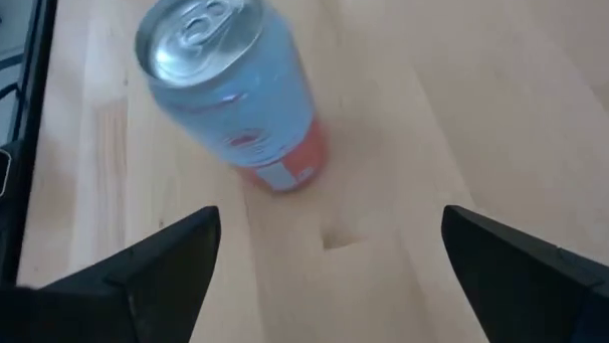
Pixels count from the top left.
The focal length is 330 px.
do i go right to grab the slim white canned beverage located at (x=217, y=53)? No.
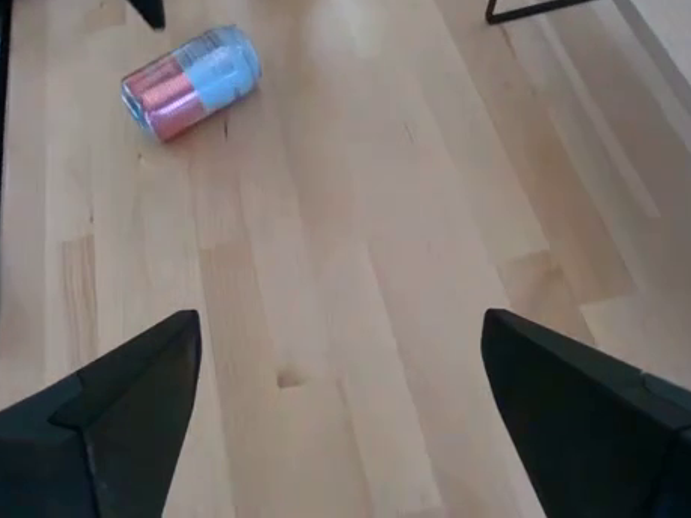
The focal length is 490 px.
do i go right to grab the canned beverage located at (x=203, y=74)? No.
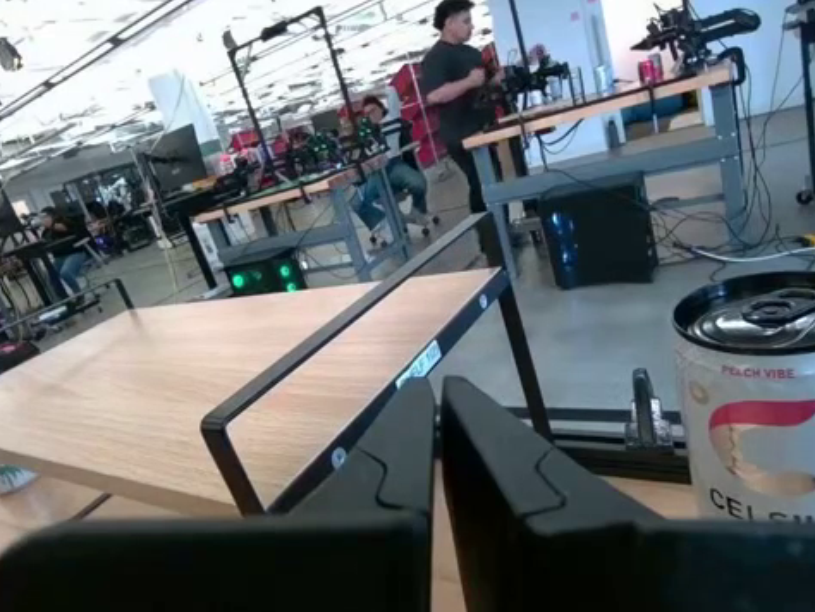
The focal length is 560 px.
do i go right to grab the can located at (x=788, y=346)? Yes.
